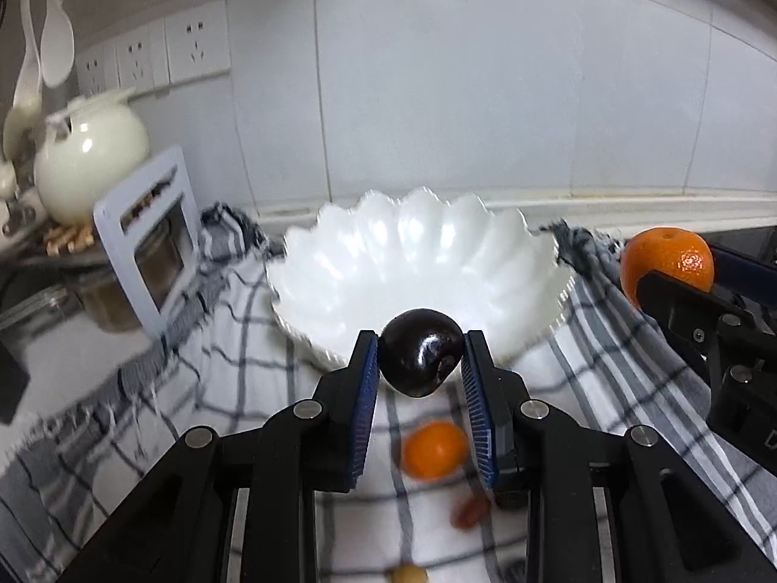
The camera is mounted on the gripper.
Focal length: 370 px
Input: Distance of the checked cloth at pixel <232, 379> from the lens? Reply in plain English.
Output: Roughly 28.9 centimeters.
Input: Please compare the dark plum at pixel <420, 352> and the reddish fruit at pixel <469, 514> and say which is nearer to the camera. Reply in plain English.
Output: That would be the dark plum.
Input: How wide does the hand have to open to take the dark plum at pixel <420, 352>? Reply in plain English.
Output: Somewhere near 2.6 centimeters.
